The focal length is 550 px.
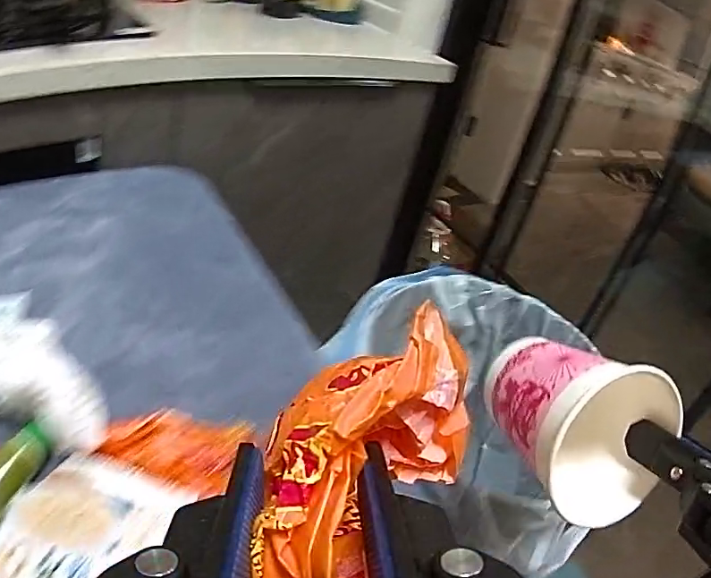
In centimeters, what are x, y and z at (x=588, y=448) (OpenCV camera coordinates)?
(9.9, 6.6, 21.1)

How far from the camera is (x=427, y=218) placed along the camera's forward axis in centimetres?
126.3

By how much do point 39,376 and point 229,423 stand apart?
0.125 meters

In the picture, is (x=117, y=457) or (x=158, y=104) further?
(x=158, y=104)

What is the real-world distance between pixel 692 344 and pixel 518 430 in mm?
736

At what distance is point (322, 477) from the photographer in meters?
0.112

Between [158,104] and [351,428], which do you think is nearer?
[351,428]

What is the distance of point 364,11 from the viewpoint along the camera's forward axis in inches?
44.17

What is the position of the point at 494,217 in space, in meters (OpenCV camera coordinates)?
(0.267, -0.137, 1.030)

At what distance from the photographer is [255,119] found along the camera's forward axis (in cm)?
85.1

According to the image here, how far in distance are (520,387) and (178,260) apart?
0.315m

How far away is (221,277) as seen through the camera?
17.35 inches

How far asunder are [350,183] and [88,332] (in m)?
0.762

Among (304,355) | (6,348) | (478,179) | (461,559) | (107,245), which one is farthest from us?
(478,179)

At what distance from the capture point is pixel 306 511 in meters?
0.107

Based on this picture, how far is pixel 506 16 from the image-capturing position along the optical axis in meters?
0.957

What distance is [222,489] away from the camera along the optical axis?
264mm

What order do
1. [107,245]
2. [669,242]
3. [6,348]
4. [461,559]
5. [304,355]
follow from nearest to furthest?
1. [461,559]
2. [6,348]
3. [304,355]
4. [107,245]
5. [669,242]

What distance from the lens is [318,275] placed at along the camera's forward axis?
1179 millimetres

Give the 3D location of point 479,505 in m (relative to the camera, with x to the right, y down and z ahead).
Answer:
(0.081, 0.136, 0.324)

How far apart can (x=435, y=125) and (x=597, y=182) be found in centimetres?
36.8

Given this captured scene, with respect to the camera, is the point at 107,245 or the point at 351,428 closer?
the point at 351,428

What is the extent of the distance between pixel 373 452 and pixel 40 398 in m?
0.207
